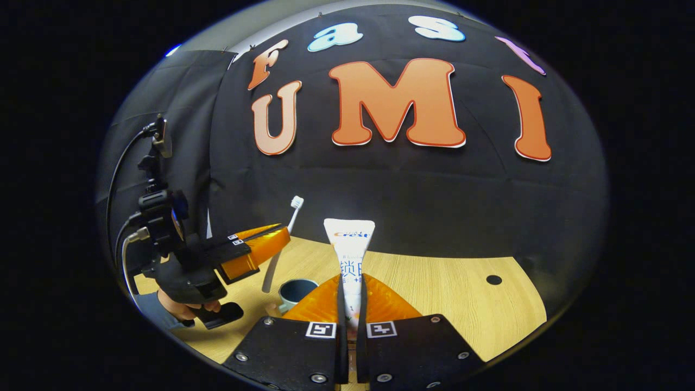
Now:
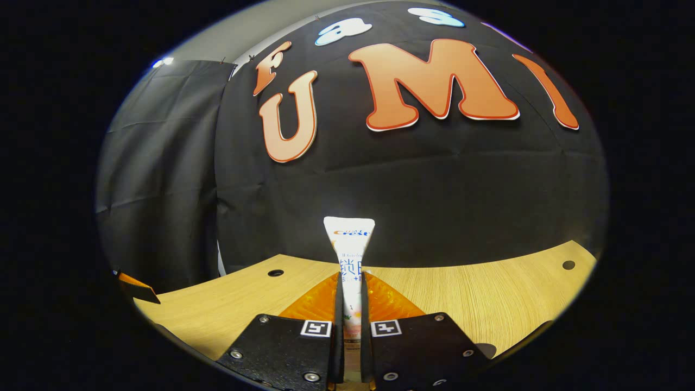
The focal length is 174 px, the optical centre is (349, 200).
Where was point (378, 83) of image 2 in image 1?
[346, 104]
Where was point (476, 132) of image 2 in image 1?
[419, 155]
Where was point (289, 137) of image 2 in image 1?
[274, 135]
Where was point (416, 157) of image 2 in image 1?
[364, 168]
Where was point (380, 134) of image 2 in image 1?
[342, 147]
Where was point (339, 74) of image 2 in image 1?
[320, 85]
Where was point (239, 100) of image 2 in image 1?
[234, 91]
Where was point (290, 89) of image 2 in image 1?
[278, 93]
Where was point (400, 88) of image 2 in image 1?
[363, 110]
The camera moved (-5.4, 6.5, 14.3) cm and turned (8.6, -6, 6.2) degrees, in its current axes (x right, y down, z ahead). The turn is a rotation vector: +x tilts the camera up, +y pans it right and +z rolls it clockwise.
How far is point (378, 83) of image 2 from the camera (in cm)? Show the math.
In image 1: (346, 104)
Lens distortion: too large to triangulate
Depth by eye ≈ 31.2 cm
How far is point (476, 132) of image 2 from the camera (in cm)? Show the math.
In image 1: (419, 155)
Lens distortion: too large to triangulate
Depth by eye ≈ 25.3 cm
